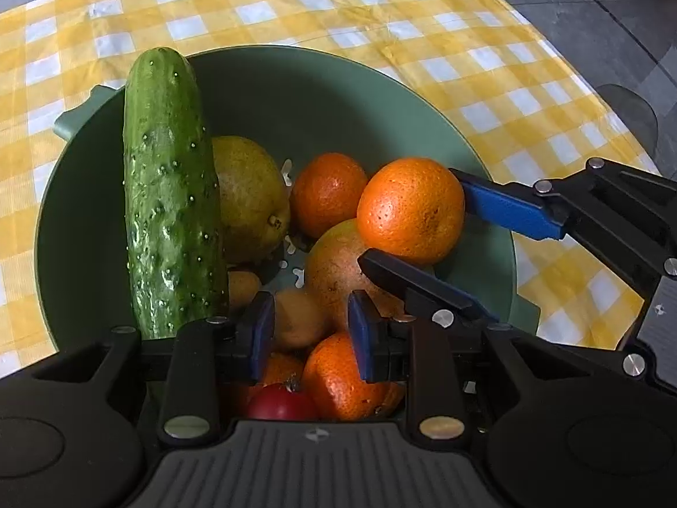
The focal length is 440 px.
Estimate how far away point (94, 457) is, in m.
0.05
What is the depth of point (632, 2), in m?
1.80
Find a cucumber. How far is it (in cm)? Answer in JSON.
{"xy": [172, 194], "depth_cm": 14.6}
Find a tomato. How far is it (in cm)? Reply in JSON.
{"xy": [282, 401], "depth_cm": 13.9}
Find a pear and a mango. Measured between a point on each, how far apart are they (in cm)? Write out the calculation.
Pear: pixel (250, 206), depth: about 18.8 cm
Mango: pixel (343, 269), depth: about 18.4 cm
Offset in the image plane: about 4.9 cm
Depth offset = 18.8 - 18.4 = 0.4 cm
Straight-line distance = sqrt(offset in the image plane^2 + depth offset^2) = sqrt(4.9^2 + 0.4^2) = 4.9 cm
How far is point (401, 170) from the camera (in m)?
0.16
